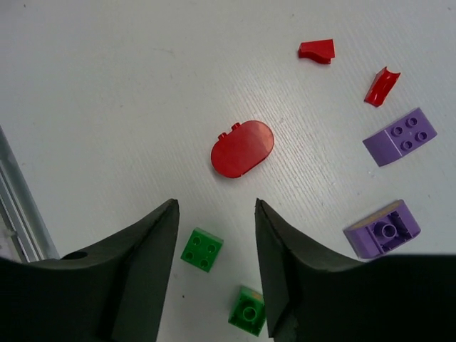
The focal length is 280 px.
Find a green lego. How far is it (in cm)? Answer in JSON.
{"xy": [203, 246], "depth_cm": 27.0}
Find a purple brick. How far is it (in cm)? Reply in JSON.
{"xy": [412, 131], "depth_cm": 26.2}
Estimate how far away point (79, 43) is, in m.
0.309
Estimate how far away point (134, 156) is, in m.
0.299
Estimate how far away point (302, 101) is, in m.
0.289
